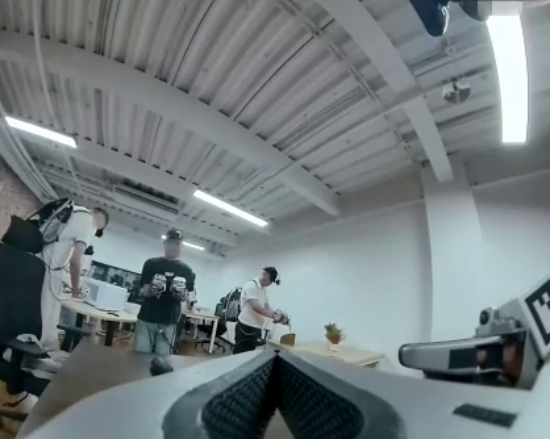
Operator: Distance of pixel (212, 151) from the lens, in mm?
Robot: 2669
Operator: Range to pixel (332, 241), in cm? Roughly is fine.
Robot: 301
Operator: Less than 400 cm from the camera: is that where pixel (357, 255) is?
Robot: Yes.
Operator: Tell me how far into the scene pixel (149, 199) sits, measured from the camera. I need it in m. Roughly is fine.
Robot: 3.58
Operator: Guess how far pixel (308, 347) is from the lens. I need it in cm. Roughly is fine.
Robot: 184
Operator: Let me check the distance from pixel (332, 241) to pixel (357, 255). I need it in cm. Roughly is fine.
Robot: 50
